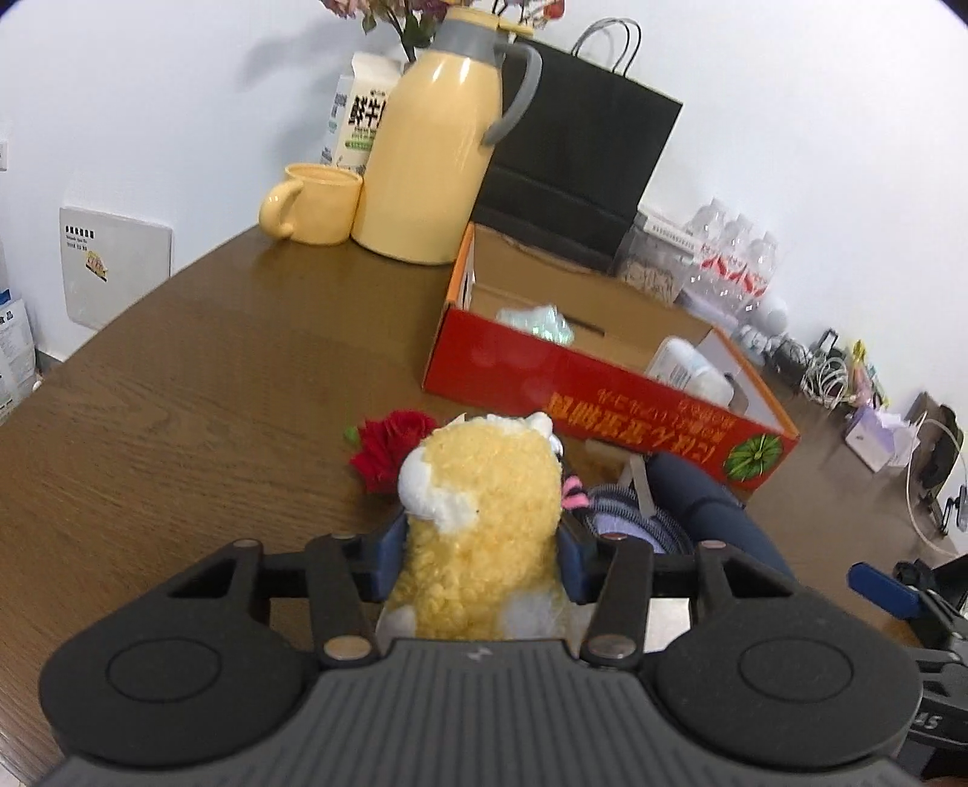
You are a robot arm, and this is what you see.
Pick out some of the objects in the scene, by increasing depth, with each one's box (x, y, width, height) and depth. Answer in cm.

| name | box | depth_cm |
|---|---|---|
| red flower | [350, 410, 87, 83] | 23.1 |
| dark blue cloth | [647, 453, 147, 125] | 24.3 |
| red cardboard box | [424, 225, 375, 265] | 30.8 |
| white plastic bottle | [645, 336, 89, 71] | 40.1 |
| yellow thermos jug | [352, 6, 189, 259] | 41.4 |
| yellow mug | [258, 163, 104, 82] | 44.0 |
| milk carton | [321, 52, 81, 124] | 46.5 |
| black paper bag | [473, 42, 209, 229] | 57.5 |
| clear plastic container | [610, 212, 88, 91] | 60.8 |
| clear plastic container | [676, 289, 63, 45] | 64.5 |
| clear water bottle | [684, 199, 43, 98] | 66.4 |
| clear water bottle | [742, 232, 35, 70] | 67.7 |
| clear water bottle | [701, 214, 51, 100] | 68.5 |

